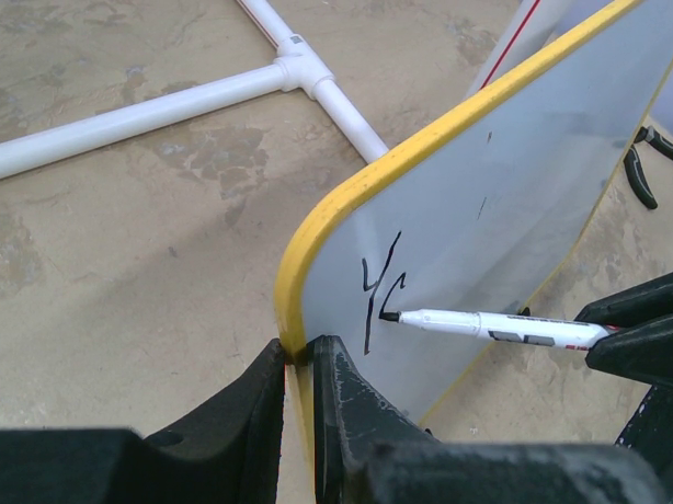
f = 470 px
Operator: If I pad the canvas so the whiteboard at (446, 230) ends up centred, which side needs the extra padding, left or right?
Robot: Right
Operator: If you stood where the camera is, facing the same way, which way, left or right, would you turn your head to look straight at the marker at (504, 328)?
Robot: Right
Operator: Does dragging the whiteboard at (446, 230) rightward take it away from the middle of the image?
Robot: Yes
